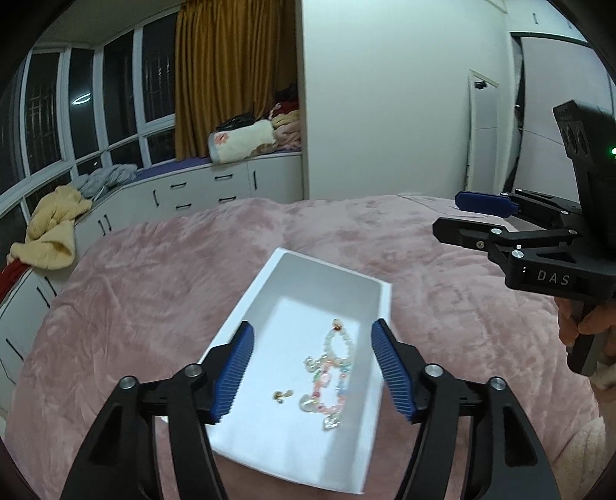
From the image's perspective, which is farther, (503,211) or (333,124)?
(333,124)

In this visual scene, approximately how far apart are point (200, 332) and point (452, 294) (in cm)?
51.0

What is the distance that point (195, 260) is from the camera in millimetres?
507

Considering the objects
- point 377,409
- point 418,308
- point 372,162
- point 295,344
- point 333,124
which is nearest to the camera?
point 377,409

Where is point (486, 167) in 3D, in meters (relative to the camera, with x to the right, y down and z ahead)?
(1.405, -0.779, 1.373)

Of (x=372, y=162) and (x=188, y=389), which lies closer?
(x=188, y=389)

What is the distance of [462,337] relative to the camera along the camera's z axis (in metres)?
0.360

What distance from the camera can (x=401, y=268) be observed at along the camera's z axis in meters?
0.524

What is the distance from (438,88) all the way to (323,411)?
1.736 metres

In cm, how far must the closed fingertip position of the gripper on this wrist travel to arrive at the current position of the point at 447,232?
11.1

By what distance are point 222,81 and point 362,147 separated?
137.2 centimetres

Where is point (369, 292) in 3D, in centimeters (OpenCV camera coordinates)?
(9.2, 4.3, 35.9)

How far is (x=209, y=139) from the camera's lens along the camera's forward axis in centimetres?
134.4

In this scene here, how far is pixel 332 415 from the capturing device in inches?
10.57

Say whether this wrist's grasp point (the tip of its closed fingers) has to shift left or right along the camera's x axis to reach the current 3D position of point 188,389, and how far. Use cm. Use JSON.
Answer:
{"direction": "left", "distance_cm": 4.3}

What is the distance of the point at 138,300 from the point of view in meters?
0.444

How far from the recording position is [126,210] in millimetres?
1401

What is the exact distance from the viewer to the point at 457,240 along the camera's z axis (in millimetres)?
138

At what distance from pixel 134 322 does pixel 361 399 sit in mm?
464

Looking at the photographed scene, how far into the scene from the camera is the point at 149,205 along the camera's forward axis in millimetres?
1476

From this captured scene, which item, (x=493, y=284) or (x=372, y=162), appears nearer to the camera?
(x=493, y=284)

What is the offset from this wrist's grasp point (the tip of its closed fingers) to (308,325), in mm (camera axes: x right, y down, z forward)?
(-3, 65, 251)

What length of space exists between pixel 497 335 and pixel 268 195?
157.3 cm

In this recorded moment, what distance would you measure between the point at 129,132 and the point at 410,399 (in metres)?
2.757

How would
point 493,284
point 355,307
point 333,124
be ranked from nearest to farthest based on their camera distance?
point 355,307 < point 493,284 < point 333,124

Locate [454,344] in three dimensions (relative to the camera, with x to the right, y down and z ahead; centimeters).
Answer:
(25.9, 14.1, 35.2)

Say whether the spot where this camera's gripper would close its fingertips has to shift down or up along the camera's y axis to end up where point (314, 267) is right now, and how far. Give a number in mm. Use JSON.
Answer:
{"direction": "up", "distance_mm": 32}
